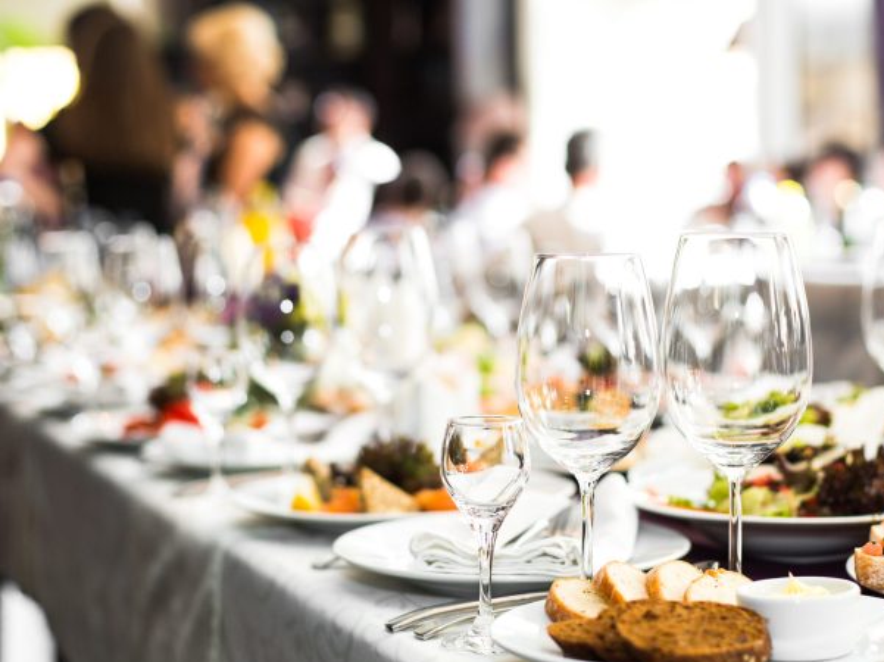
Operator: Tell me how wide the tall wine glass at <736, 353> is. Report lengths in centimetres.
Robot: 8.6cm.
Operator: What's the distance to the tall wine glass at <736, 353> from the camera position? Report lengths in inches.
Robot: 49.0in.
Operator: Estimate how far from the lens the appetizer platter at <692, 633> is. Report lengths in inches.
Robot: 44.4in.
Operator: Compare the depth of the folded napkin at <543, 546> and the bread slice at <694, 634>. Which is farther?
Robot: The folded napkin.
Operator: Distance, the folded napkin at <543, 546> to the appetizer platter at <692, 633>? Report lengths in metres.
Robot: 0.261m.
